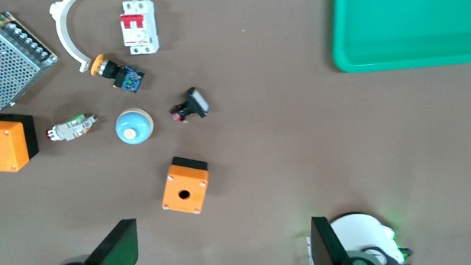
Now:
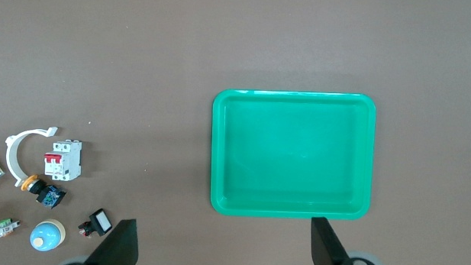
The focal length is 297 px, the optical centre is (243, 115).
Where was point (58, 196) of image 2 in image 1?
[140, 77]
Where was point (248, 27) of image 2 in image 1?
out of view
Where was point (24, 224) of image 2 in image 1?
[102, 119]
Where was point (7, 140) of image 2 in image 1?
[51, 10]
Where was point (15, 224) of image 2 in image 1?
[92, 119]
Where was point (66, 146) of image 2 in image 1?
[141, 4]
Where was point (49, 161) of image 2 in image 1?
[127, 26]
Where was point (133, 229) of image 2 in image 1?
on the gripper
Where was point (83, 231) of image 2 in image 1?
[177, 115]
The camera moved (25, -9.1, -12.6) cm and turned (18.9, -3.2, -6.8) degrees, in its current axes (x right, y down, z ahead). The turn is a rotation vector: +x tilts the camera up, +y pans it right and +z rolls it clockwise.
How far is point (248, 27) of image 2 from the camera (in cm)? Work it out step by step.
Match in image 1: out of view, so can't triangulate
Depth ~ 61.7 cm
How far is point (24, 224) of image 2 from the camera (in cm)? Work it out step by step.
Match in image 1: (102, 119)
Lens distortion: small
Without the rotation = (102, 119) rotated by (-18.9, 3.2, 6.8) degrees = (110, 203)
Shift in x = 110 - 24 = 86 px
Pixels from centre = 110 - 243 = -133 px
Depth = (focal length * move right - pixels from centre * move ahead) / shift = (297 * 25 - (-133) * (-12.6)) / 86 = (7425 - 1675.8) / 86 = 5749.2 / 86 = 66.9 cm
